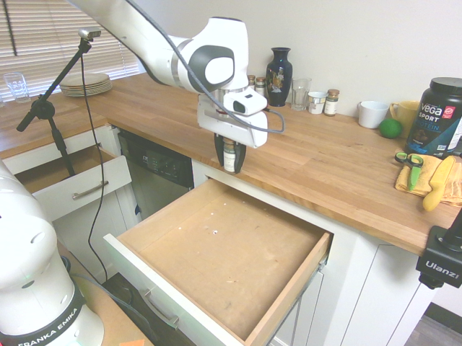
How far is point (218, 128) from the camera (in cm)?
67.6
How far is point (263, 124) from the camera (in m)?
0.60
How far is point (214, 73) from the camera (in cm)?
51.0
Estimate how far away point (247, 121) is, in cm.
58.9
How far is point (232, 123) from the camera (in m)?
0.64
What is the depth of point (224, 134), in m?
0.67
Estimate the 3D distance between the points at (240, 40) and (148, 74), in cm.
19.9
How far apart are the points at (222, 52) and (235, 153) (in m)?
0.24
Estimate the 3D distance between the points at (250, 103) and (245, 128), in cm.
5.8
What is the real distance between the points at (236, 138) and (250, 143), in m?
0.04
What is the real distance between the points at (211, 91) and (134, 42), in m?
0.16
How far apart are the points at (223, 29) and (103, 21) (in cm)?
20.4
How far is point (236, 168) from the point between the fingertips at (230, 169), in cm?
3.8
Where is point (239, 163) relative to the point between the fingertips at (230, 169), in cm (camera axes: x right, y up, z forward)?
2.2, 1.4, -4.0
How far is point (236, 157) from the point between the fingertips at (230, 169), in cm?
6.1
